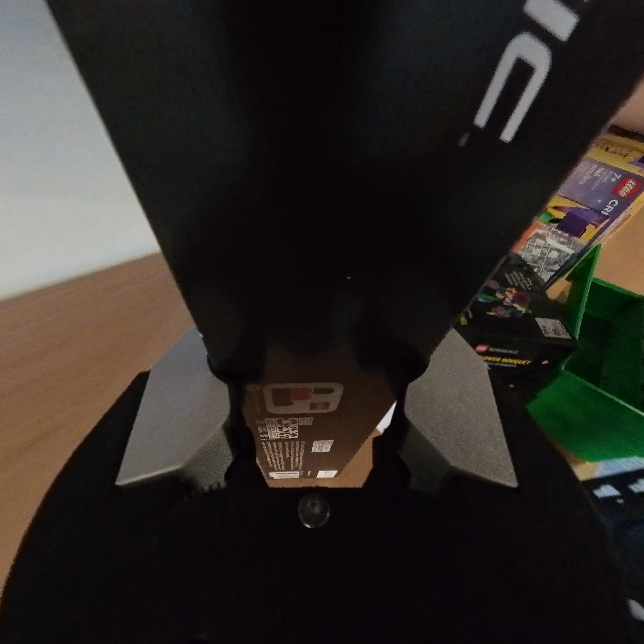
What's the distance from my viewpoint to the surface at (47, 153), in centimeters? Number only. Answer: 31.6
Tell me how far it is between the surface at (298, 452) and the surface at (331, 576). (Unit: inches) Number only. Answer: 4.0
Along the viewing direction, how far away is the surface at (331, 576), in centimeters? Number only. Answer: 4.2
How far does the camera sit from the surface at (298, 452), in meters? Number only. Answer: 0.138
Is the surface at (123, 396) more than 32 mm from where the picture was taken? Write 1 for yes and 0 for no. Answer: 1
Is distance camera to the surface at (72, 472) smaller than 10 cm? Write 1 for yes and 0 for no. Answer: 1
